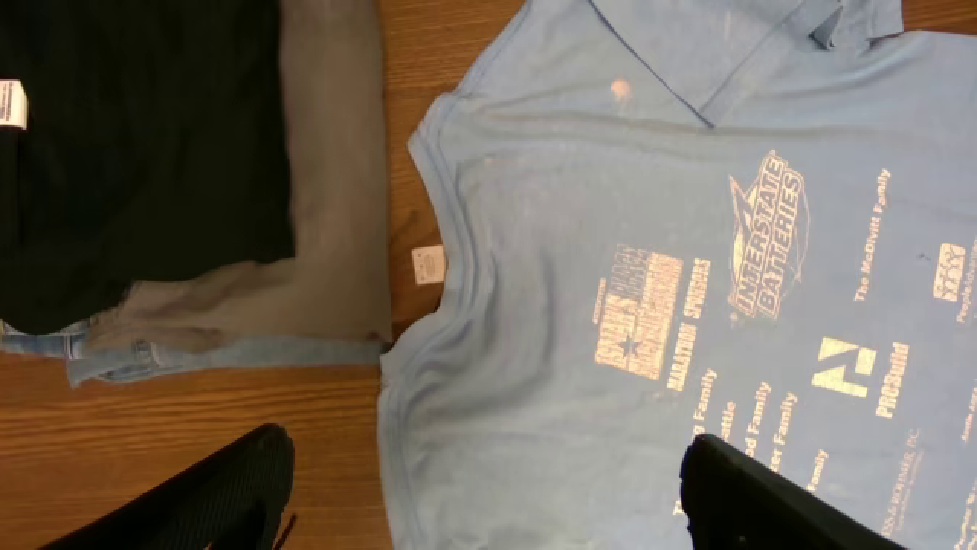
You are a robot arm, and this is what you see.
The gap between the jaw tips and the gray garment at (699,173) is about 33.0 cm.
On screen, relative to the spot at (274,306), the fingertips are lower.
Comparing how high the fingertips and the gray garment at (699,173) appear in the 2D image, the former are lower.
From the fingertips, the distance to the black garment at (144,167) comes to 26.9 cm.
